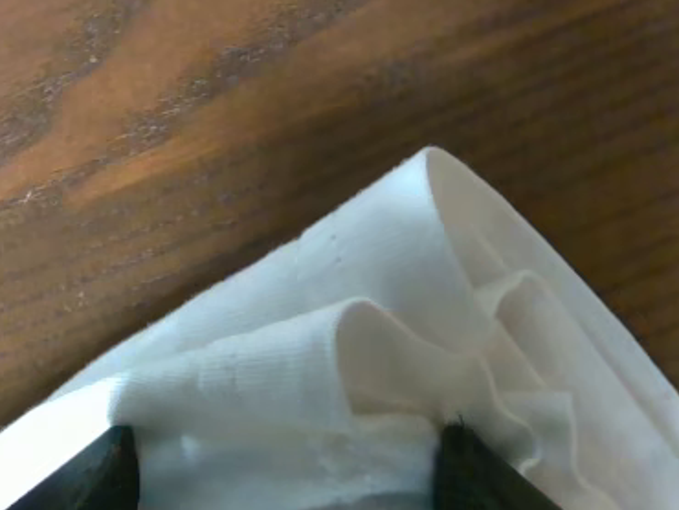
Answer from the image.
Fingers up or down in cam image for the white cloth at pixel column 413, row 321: up
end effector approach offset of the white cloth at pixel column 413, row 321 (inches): 0.4
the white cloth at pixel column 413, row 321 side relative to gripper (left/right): right
